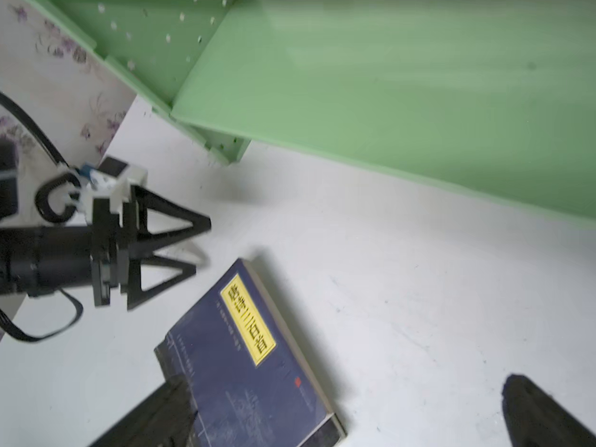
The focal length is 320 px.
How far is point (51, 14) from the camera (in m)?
0.271
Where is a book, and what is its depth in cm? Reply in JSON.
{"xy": [267, 429], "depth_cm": 30.7}
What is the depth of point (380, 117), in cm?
26.5
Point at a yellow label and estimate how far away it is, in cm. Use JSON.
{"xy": [248, 320], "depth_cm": 35.5}
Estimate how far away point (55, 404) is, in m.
0.428
